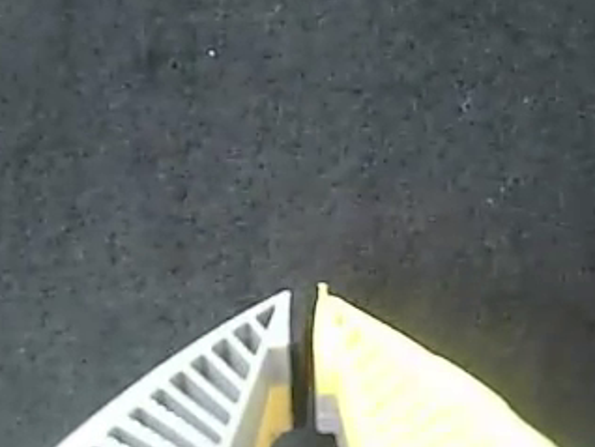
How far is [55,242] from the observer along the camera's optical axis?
0.179 metres

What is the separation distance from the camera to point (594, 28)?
0.170 m

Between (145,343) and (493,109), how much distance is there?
0.084 m

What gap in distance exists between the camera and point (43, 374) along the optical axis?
0.569 ft

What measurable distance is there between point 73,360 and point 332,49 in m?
0.082

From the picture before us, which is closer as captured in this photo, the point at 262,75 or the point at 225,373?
the point at 225,373

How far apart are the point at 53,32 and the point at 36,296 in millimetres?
57

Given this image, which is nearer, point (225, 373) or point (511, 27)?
point (225, 373)

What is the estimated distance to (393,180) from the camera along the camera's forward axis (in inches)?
6.70

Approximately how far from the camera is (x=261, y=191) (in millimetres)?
174

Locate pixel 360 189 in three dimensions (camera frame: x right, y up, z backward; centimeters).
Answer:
(1.3, 0.7, -17.1)

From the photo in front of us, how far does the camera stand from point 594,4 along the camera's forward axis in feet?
0.562

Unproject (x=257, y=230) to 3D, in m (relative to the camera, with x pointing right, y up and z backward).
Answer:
(-0.008, -0.001, -0.172)

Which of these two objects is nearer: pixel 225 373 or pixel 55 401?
pixel 225 373

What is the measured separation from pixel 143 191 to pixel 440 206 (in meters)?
0.061

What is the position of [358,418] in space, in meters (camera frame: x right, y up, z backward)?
(0.008, -0.025, -0.109)

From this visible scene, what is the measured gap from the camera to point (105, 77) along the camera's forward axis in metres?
0.184

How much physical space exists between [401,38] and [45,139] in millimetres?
78

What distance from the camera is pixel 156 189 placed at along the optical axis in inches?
6.98

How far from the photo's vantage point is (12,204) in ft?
0.595
